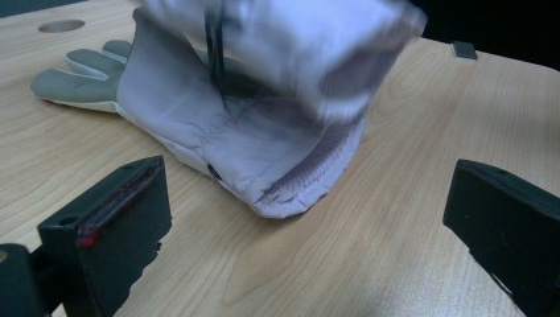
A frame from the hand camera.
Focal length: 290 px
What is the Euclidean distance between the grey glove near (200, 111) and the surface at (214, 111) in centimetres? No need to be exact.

1

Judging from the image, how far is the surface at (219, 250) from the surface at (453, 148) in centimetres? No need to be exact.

17

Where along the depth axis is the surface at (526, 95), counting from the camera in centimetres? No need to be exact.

25

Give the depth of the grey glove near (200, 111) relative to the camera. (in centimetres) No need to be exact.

17

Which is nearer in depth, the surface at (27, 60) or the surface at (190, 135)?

surface at (190, 135)

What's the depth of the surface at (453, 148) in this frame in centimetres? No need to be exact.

20

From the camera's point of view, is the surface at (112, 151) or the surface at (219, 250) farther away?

surface at (112, 151)

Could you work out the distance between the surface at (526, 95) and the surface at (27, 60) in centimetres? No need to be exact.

47

